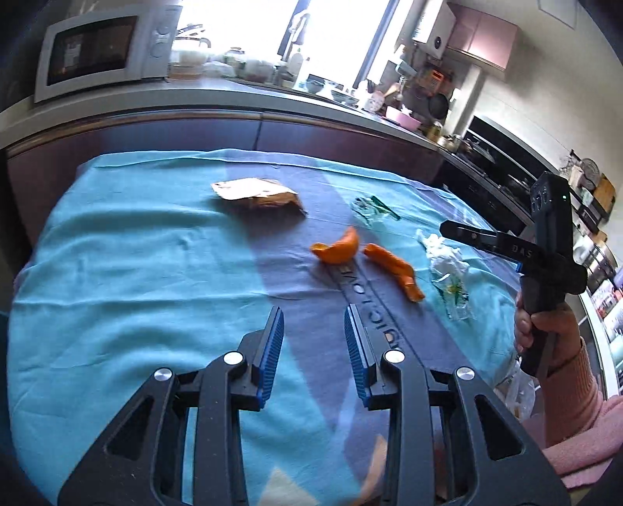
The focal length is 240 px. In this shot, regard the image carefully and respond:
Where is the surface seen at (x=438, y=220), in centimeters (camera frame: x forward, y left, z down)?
(45.6, -26.0, -6.6)

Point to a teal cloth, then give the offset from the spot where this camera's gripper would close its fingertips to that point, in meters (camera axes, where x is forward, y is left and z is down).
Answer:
(117,273), offset (0.013, 0.158, -0.018)

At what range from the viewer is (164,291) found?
15.3 cm

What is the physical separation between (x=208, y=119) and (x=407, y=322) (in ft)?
1.94

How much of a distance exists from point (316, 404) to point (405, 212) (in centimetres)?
36.9

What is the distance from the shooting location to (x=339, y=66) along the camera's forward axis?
4.254ft

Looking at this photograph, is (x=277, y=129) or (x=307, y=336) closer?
(x=307, y=336)

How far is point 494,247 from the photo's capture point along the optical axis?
0.17 m

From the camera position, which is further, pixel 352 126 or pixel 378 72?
pixel 378 72

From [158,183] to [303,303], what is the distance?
0.23m

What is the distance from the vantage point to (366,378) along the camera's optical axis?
0.07 m

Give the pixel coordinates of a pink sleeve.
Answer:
(565, 374)

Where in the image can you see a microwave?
(97, 51)

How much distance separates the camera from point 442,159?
1444mm

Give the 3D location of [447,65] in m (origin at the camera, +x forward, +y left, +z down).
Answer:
(1.436, -1.218, -1.705)

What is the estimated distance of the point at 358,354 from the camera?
8.2cm

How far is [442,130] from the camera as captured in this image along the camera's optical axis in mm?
1674

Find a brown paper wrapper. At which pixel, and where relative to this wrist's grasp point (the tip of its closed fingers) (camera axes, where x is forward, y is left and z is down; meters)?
[259,194], offset (0.117, 0.059, -0.097)

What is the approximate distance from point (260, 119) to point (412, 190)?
0.44 meters

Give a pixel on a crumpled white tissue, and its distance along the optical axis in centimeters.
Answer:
(444, 253), 29.0 centimeters

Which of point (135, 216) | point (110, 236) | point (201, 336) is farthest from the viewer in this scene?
point (135, 216)

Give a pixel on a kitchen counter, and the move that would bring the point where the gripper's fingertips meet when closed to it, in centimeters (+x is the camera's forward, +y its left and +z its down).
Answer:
(234,101), offset (36.5, 20.3, -41.4)

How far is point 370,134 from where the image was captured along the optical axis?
0.92 m
